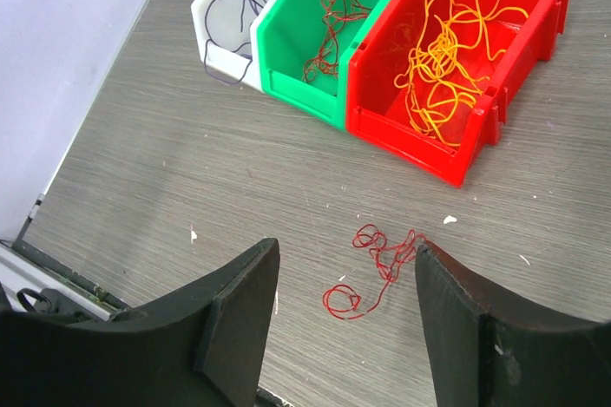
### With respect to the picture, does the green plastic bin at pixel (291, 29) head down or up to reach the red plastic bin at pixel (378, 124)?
down

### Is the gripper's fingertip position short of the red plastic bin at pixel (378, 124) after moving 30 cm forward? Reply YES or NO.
NO

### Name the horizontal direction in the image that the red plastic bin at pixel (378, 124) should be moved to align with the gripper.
left

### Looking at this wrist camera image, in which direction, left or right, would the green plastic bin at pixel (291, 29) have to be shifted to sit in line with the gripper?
right

